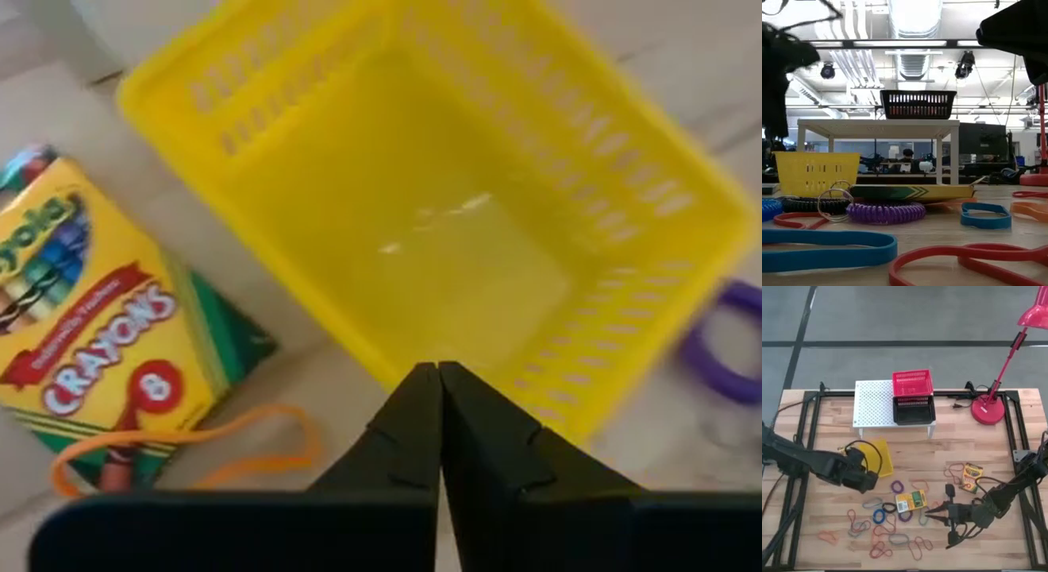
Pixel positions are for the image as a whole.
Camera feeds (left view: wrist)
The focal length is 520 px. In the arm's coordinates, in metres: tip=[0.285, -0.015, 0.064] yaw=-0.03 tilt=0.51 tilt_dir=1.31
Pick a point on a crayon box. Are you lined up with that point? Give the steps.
Crayon box: at (45, 318)
Spot straight below the gripper: (394, 376)
Error right in the picture ≈ -0.116 m
Error up in the picture ≈ 0.019 m
Picture right, in the arm's axes = (cos(yaw), sin(yaw)) = (cos(-0.03), sin(-0.03)) = (1.000, -0.030)
Picture up, in the arm's axes = (-sin(yaw), cos(yaw)) = (0.030, 1.000)
Move = error right · picture right + error up · picture up = -0.116 · (1.000, -0.030) + 0.019 · (0.030, 1.000) = (-0.115, 0.022) m
New position = tip + move = (0.285, -0.015) + (-0.115, 0.022) = (0.170, 0.007) m
Distance to move = √((-0.115)² + 0.022²) = 0.117 m
Lined up (within 0.02 m)? 0.117 ≥ 0.02, so no
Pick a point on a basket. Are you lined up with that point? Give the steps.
Basket: at (435, 223)
Spot straight below the gripper: (394, 376)
Error right in the picture ≈ 0.016 m
Error up in the picture ≈ 0.057 m
Picture right, in the arm's axes = (cos(yaw), sin(yaw)) = (cos(-0.03), sin(-0.03)) = (1.000, -0.030)
Picture up, in the arm's axes = (-sin(yaw), cos(yaw)) = (0.030, 1.000)
Move = error right · picture right + error up · picture up = 0.016 · (1.000, -0.030) + 0.057 · (0.030, 1.000) = (0.018, 0.057) m
New position = tip + move = (0.285, -0.015) + (0.018, 0.057) = (0.303, 0.042) m
Distance to move = √(0.018² + 0.057²) = 0.060 m
Lined up (within 0.02 m)? 0.060 ≥ 0.02, so no
